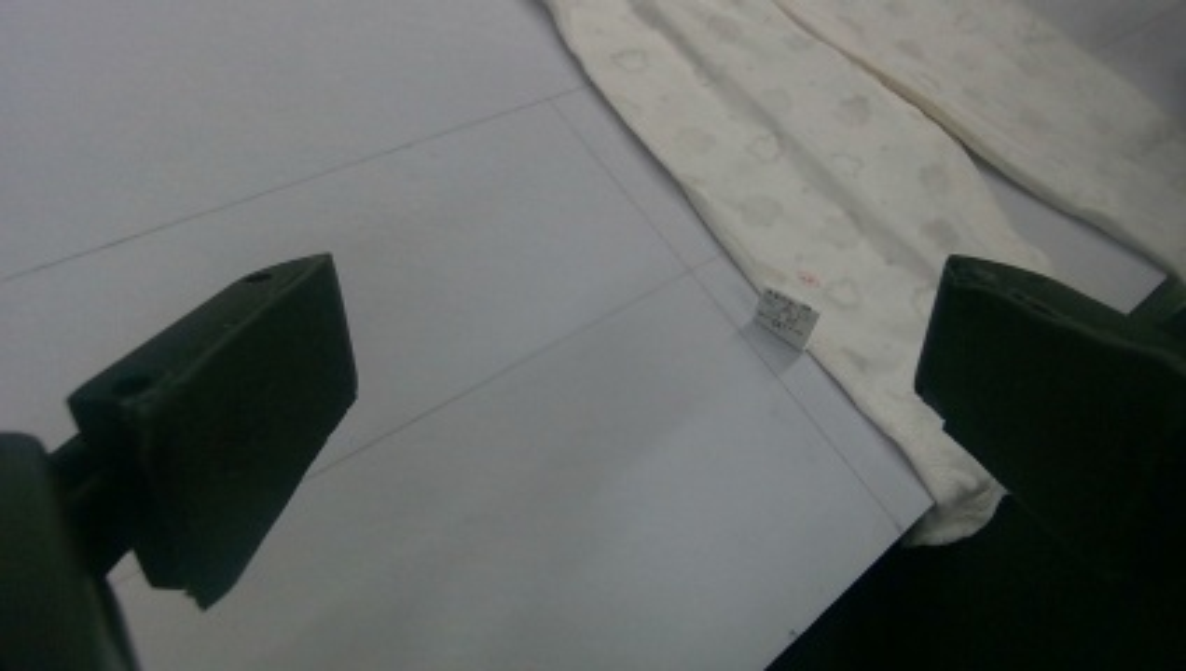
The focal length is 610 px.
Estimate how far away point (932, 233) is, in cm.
24.0
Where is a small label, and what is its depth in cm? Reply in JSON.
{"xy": [787, 317], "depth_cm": 19.9}
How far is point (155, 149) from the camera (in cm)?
19.6
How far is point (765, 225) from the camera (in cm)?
23.0
